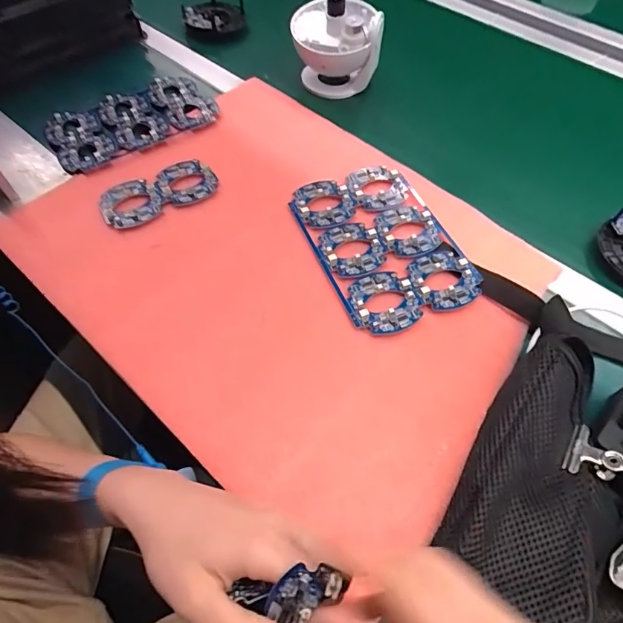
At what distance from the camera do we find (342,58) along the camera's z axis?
0.569 meters

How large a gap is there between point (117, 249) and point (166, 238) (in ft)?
0.166

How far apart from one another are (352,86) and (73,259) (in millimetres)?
448

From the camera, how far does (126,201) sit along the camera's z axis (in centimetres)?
47.9

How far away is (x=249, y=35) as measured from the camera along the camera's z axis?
0.683 meters

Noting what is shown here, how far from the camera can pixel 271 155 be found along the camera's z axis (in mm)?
513

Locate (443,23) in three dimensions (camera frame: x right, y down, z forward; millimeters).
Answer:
(251, -547, 829)

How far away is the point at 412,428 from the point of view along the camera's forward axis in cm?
35.9

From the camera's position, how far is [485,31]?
0.844 meters

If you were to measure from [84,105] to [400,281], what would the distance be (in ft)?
1.594

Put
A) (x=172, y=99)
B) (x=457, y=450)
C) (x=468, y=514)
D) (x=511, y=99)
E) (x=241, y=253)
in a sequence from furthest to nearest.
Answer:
(x=511, y=99), (x=172, y=99), (x=241, y=253), (x=457, y=450), (x=468, y=514)

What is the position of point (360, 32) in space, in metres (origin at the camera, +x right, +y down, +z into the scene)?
(0.062, -0.352, 0.551)

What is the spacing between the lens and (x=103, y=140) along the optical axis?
538 millimetres

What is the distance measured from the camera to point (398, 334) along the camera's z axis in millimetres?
401

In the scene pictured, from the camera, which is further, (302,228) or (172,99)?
(172,99)

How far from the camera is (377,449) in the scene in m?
0.353

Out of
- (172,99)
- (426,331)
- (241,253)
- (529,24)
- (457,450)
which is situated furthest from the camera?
(529,24)

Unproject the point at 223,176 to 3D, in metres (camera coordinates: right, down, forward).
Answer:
(-0.101, -0.155, 0.501)

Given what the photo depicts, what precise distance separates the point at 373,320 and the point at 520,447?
0.522 feet

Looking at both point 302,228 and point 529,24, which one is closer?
point 302,228

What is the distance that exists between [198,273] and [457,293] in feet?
0.847

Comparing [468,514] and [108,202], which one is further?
[108,202]

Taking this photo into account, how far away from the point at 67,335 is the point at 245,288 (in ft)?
0.558
